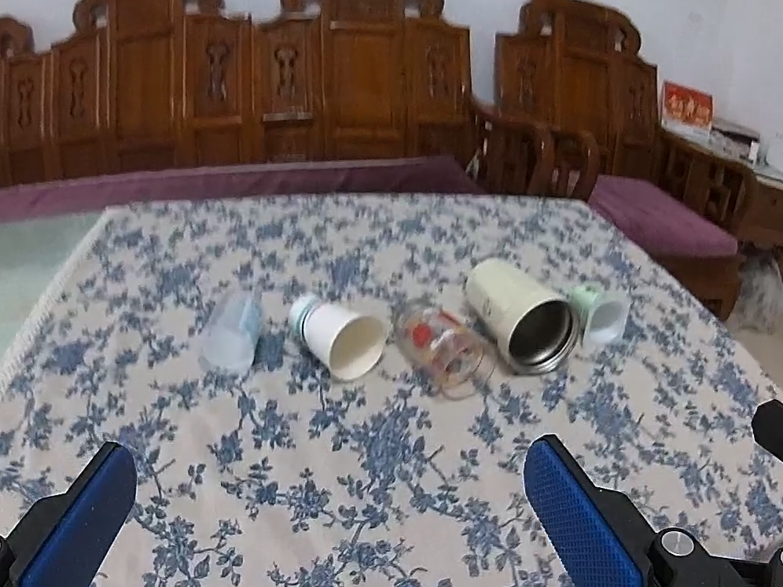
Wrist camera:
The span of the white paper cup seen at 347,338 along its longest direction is 9.9 cm.
